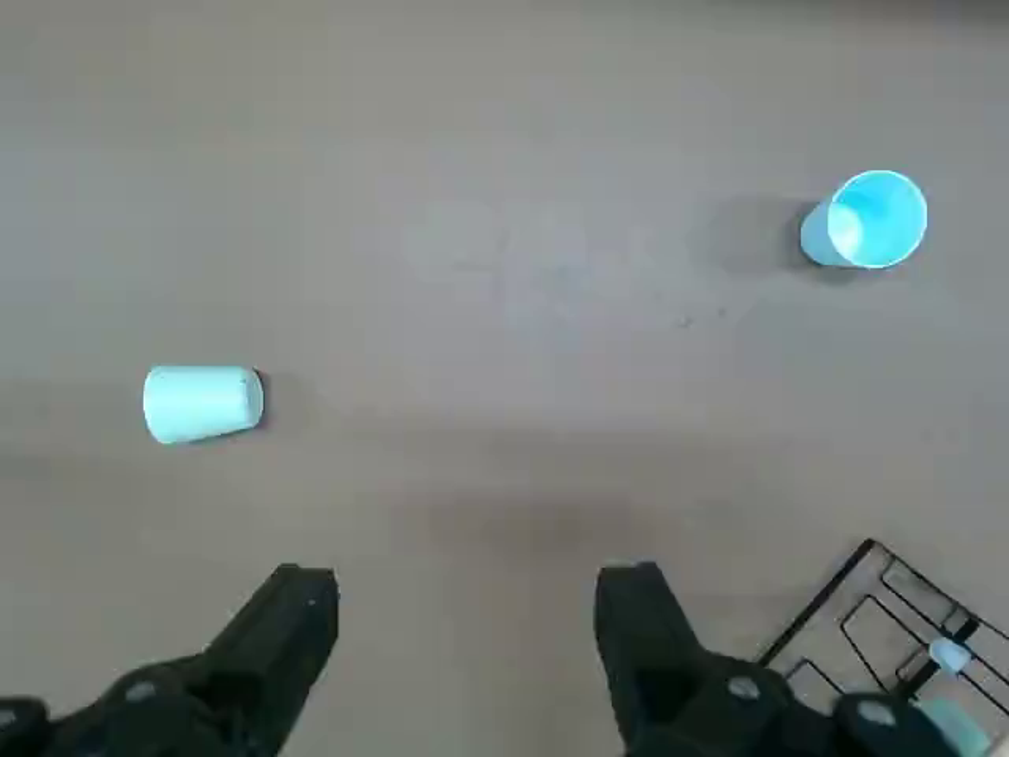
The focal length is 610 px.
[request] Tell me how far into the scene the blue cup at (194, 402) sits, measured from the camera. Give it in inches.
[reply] approximately 21.2 in
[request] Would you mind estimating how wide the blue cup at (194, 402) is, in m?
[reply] approximately 0.065 m
